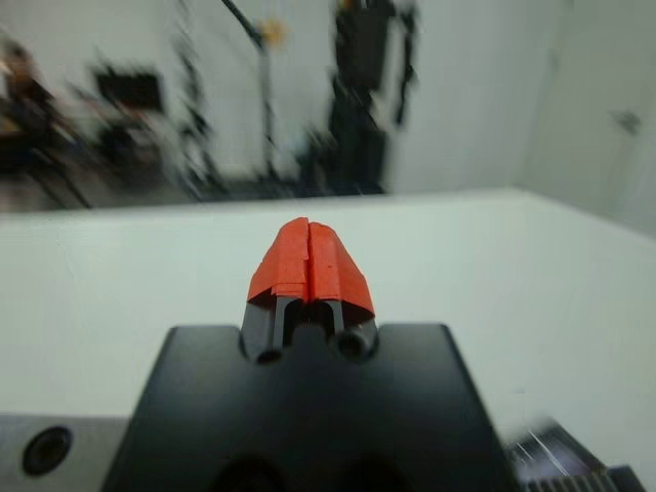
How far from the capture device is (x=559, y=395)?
0.261m

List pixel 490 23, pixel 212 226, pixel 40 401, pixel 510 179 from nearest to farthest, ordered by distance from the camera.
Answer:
pixel 40 401 → pixel 212 226 → pixel 490 23 → pixel 510 179

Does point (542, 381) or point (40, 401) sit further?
point (542, 381)

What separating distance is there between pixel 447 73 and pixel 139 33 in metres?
2.756

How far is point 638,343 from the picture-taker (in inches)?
12.87

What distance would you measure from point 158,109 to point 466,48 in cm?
247.6

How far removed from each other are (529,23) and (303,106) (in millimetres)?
1677

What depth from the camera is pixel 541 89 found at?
7.226 ft

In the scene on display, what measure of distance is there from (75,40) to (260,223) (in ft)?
11.885

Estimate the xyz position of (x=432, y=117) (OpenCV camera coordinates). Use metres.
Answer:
(0.877, -0.996, 2.186)

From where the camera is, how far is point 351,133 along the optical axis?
159.0 centimetres

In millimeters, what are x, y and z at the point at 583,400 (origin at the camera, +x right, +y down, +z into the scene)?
(235, 122, 257)

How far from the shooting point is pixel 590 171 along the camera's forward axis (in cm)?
200.0

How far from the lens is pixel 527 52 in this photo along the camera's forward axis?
2071mm

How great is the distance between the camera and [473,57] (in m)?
2.038

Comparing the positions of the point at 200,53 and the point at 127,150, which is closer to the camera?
the point at 200,53

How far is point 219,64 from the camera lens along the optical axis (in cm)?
246.7

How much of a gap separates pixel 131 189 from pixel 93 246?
2845 mm

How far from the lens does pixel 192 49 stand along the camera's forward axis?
2.338 m

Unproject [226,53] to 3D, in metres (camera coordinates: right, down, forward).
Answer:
(-0.653, -1.617, 2.439)

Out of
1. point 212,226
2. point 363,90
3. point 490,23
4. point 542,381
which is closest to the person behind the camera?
point 542,381

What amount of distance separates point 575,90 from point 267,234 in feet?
8.669

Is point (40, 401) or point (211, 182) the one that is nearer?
point (40, 401)
